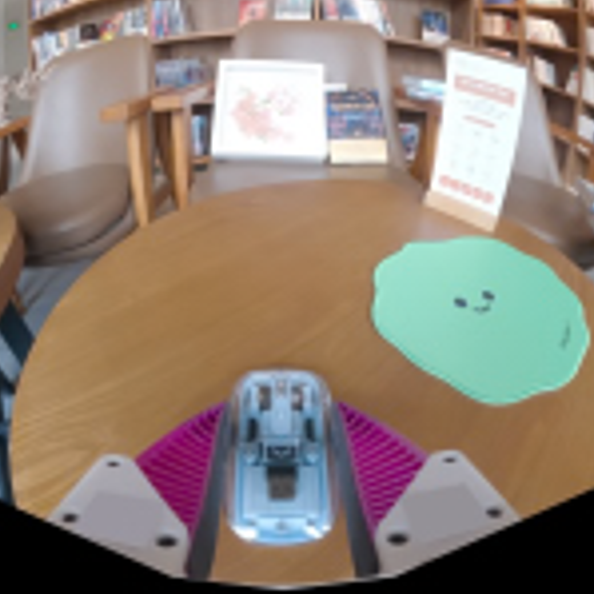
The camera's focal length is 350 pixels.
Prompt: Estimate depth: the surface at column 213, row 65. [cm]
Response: Its depth is about 168.5cm.

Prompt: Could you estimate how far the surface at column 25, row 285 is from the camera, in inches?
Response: The depth is 42.5in.

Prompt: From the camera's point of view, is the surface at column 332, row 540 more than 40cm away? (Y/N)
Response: N.

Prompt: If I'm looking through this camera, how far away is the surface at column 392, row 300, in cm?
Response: I'd say 29.7cm.

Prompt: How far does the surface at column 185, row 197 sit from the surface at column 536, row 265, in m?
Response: Close to 0.730m.

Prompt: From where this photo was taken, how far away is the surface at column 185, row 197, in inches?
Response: Roughly 30.6in from the viewpoint.

